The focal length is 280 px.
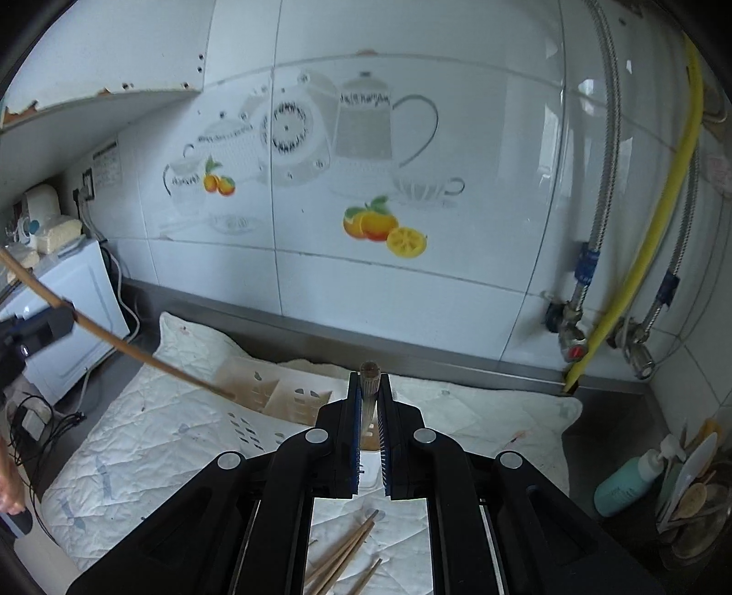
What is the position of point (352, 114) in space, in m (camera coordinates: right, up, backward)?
(-0.014, 0.213, -0.251)

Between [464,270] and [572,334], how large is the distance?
0.485 feet

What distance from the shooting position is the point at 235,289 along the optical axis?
1.405 feet

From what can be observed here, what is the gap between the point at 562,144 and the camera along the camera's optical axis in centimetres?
20.3

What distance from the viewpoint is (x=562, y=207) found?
23.8cm

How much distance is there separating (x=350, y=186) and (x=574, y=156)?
259 mm

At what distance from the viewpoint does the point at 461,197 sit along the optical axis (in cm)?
27.1

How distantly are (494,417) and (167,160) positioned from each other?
2.162 feet

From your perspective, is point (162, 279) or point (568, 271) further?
point (162, 279)

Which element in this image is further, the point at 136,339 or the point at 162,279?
the point at 136,339

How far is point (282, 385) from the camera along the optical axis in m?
0.300

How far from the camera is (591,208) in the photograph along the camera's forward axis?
8.81 inches

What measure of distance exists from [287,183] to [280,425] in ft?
0.899

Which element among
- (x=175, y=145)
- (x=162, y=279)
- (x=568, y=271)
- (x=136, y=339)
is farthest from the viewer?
(x=136, y=339)

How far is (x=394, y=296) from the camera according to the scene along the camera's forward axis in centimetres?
35.7

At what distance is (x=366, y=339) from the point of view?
1.295ft

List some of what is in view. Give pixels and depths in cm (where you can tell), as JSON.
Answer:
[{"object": "perforated holder", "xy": [275, 398], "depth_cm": 28.6}, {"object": "teal bottle", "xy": [627, 485]}, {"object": "mat", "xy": [151, 440], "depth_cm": 31.2}]

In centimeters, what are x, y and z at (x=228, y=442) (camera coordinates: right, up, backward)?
(-19.9, -19.2, -34.4)
